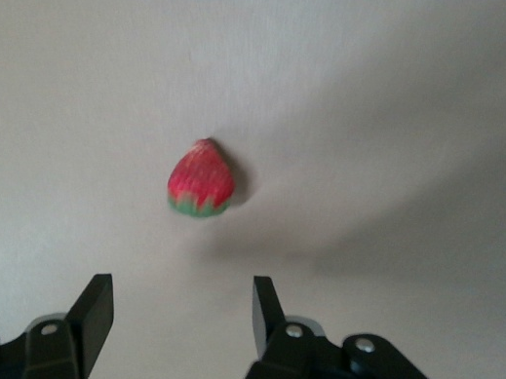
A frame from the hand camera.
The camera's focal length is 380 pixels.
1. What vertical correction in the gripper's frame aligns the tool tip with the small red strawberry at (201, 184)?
up by 4.5 cm
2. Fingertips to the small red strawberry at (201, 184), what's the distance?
4.9 cm
